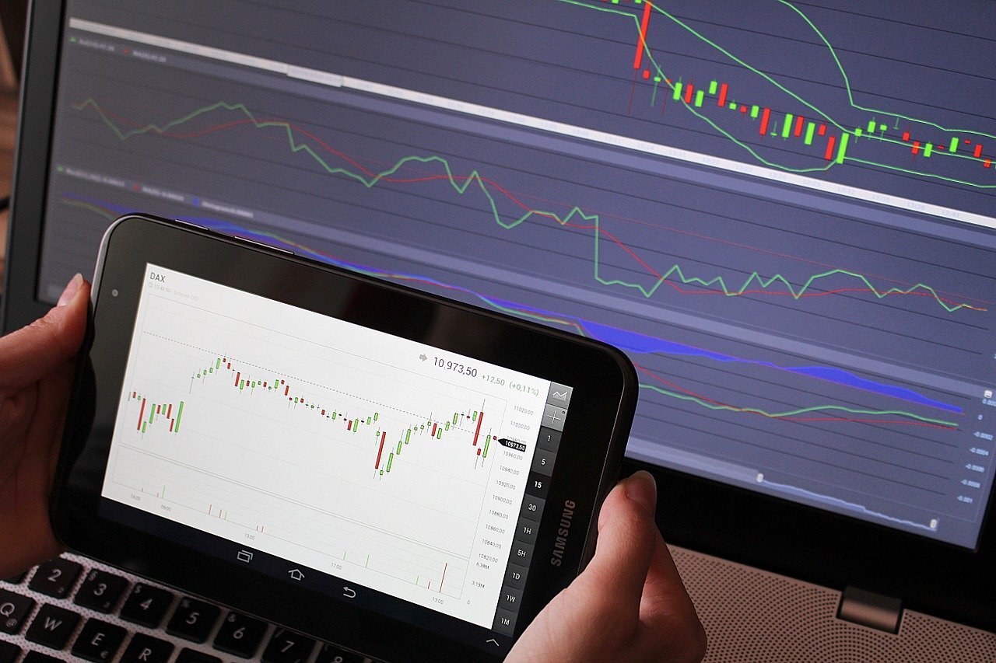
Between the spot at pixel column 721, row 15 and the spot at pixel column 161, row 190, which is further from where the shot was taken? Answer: spot at pixel column 161, row 190
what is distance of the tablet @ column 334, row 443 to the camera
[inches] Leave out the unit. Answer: 14.7
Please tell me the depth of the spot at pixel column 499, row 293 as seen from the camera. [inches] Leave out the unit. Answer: 16.1
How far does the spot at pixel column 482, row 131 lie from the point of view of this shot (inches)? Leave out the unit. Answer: 15.6
